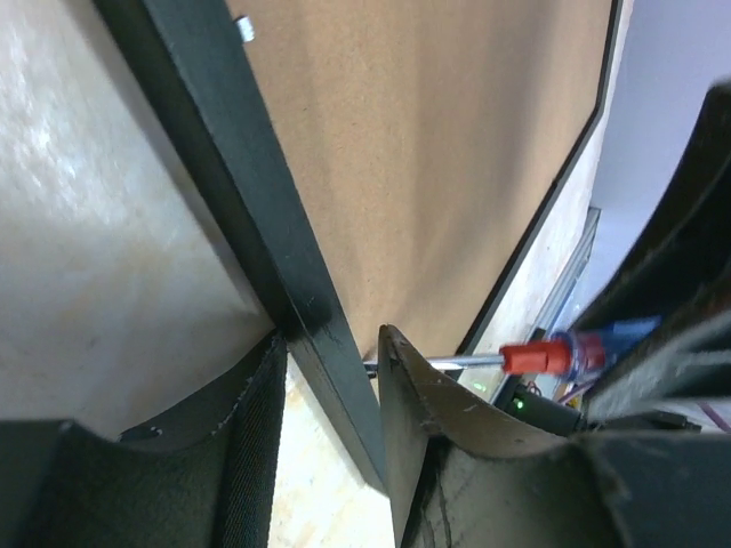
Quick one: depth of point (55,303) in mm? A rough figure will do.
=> 87 millimetres
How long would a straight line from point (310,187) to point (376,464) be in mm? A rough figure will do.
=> 140 millimetres
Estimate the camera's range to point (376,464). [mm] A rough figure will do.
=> 224 millimetres
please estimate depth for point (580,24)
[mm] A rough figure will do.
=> 335 millimetres
